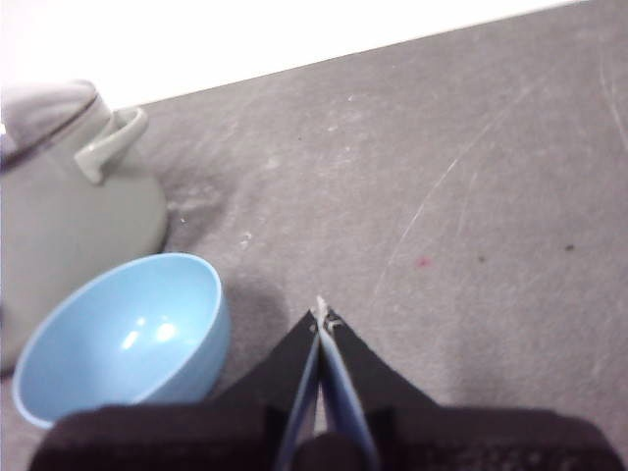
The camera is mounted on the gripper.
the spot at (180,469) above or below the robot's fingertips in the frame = Below
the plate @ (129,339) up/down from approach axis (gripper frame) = 10.1 centimetres down
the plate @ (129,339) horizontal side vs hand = Left
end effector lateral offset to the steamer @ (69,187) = 17.0 centimetres left
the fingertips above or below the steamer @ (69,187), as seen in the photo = Below
